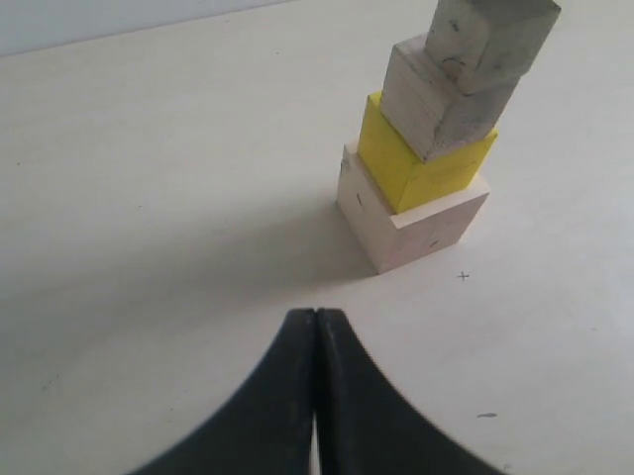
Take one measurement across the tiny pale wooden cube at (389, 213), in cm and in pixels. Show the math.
Physical span ≈ 10.6 cm
Edges: (337, 200), (463, 233)
Apparent span = sqrt((463 - 337)^2 + (233 - 200)^2) = 130 px
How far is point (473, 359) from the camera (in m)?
0.364
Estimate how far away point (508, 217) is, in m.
0.432
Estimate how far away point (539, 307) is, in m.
0.388
